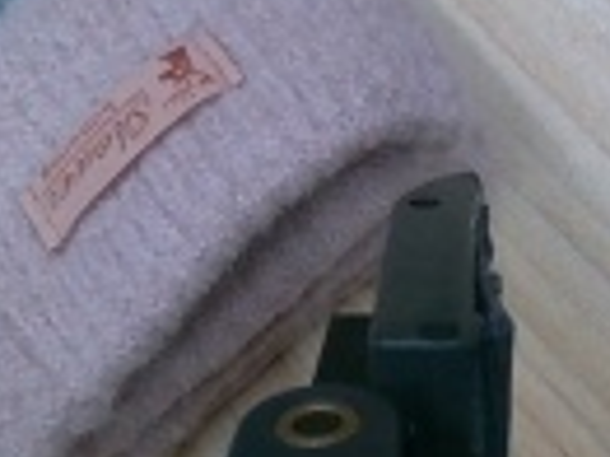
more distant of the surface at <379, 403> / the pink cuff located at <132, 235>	pink cuff located at <132, 235>
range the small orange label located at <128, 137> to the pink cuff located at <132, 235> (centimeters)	1.2
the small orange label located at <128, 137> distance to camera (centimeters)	12.9
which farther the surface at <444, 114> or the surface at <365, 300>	surface at <365, 300>
